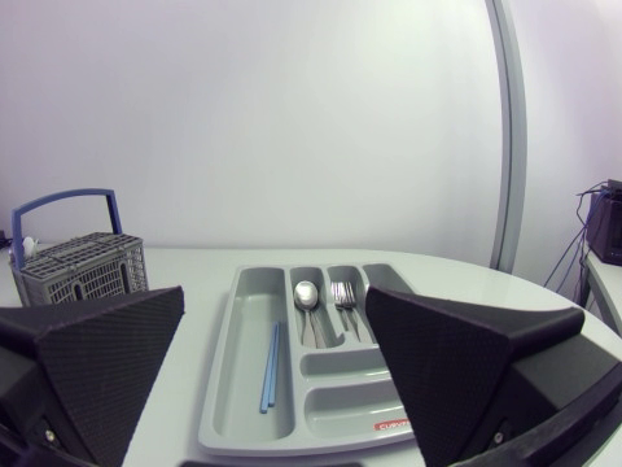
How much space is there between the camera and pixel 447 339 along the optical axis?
61 mm

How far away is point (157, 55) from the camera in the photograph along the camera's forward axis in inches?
24.80

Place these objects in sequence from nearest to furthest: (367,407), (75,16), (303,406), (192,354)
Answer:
(303,406)
(367,407)
(192,354)
(75,16)

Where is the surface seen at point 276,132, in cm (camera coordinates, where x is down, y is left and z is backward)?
(-26.2, 8.7, -73.5)

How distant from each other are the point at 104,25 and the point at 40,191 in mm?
606

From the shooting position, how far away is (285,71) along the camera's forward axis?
690 millimetres

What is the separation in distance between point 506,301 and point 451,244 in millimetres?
406

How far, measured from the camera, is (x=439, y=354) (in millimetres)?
63

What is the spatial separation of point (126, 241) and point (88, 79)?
25.07 inches

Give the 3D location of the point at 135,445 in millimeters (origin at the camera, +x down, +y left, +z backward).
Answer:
(208, 159, -189)

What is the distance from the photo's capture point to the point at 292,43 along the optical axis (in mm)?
667

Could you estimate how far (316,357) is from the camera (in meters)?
0.313

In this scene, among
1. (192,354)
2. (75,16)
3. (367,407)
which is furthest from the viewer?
(75,16)

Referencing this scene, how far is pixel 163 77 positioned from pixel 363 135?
577 millimetres

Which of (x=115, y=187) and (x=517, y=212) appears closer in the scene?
(x=517, y=212)

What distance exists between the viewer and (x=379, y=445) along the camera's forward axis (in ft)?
0.731

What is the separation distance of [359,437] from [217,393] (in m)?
0.141

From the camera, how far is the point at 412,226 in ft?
2.764

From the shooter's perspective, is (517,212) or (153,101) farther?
(153,101)

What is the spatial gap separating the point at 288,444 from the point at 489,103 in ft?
3.293

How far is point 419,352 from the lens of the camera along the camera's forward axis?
0.072m

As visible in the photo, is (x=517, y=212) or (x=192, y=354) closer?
(x=192, y=354)

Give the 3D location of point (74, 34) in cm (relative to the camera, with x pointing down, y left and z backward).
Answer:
(-64.8, 75.0, -55.2)
